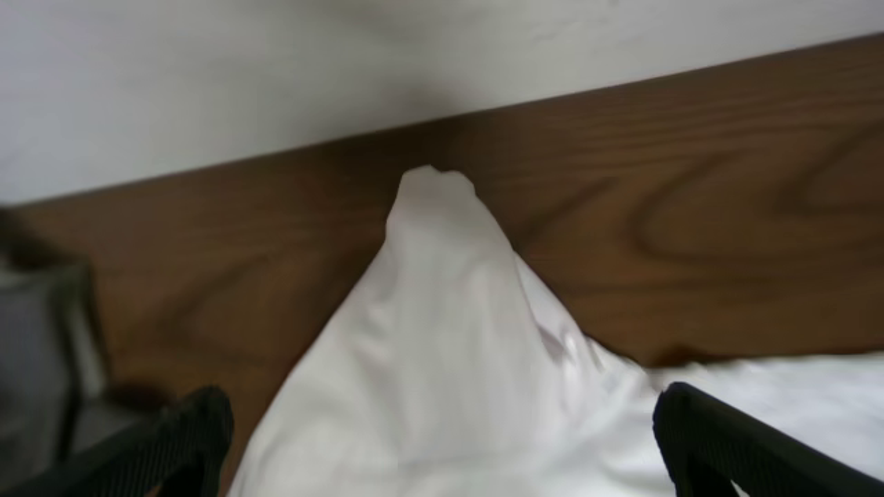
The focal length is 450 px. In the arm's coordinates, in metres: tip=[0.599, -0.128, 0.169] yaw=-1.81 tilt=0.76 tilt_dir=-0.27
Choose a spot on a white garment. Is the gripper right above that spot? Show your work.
White garment: pixel (452, 398)
Going straight down, the gripper lands at: (435, 396)
Gap right in the picture ≈ 0.010 m
Gap up in the picture ≈ -0.001 m
Picture right, in the arm's axes = (cos(yaw), sin(yaw)) = (cos(-1.81), sin(-1.81)) = (-0.237, -0.972)
Picture up, in the arm's axes = (-sin(yaw), cos(yaw)) = (0.972, -0.237)
Move = gap right × picture right + gap up × picture up = 0.010 × (-0.237, -0.972) + (-0.001) × (0.972, -0.237) = (-0.003, -0.009) m
Target = tip + move = (0.599, -0.128) + (-0.003, -0.009) = (0.596, -0.137) m
Length of the move = √((-0.003)² + (-0.009)²) = 0.009 m
Lined up (within 0.02 m)? 0.009 < 0.02, so yes
